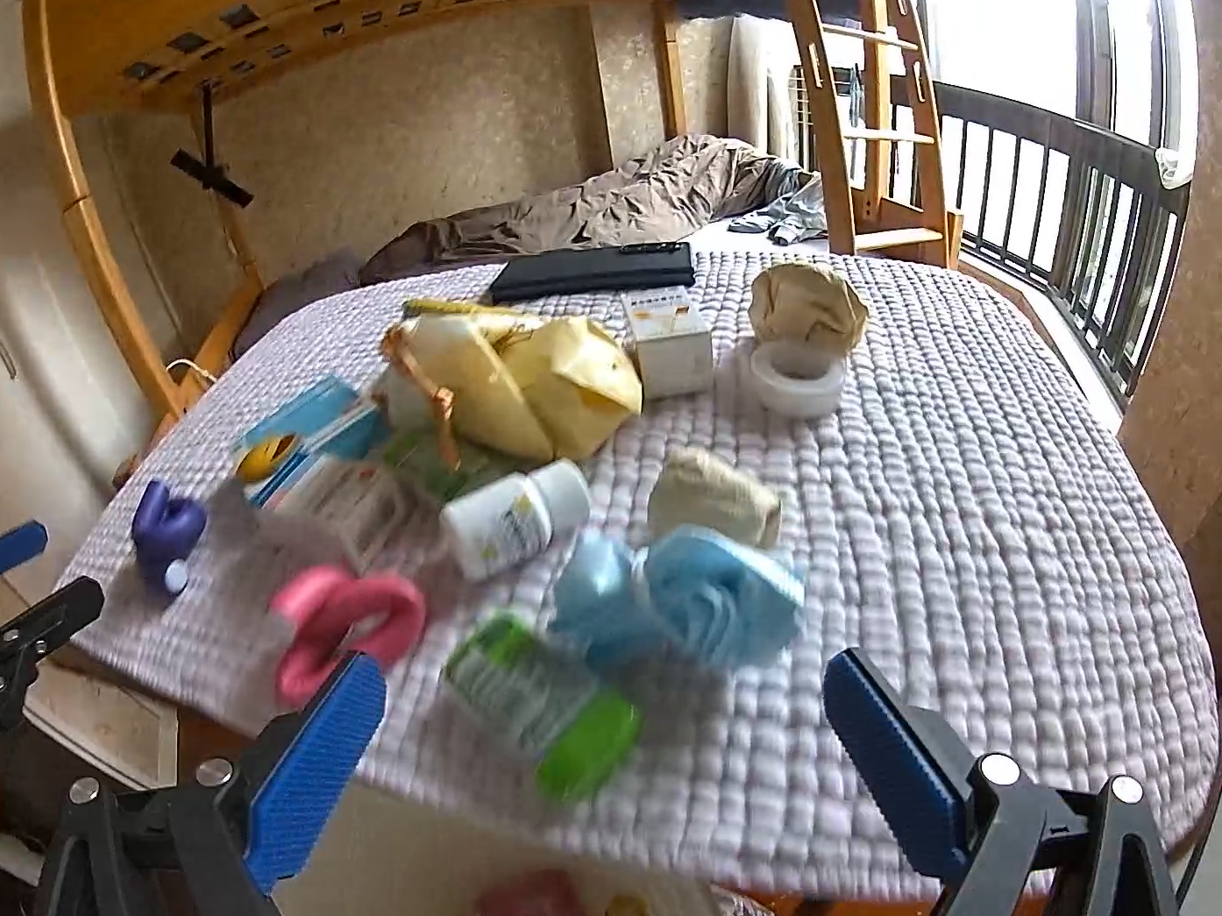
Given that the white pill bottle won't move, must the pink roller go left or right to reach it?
right
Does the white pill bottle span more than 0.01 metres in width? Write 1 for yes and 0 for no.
1
